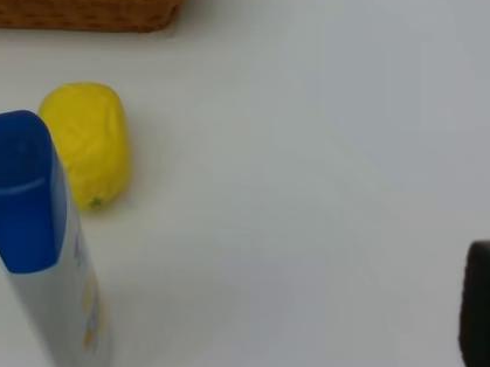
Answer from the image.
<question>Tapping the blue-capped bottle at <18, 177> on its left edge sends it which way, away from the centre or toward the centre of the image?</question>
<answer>toward the centre</answer>
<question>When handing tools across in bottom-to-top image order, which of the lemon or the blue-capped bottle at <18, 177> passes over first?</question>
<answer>the blue-capped bottle</answer>
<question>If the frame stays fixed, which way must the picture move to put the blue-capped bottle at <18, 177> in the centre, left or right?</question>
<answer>right</answer>
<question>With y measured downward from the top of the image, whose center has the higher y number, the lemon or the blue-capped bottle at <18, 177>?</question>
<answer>the blue-capped bottle</answer>
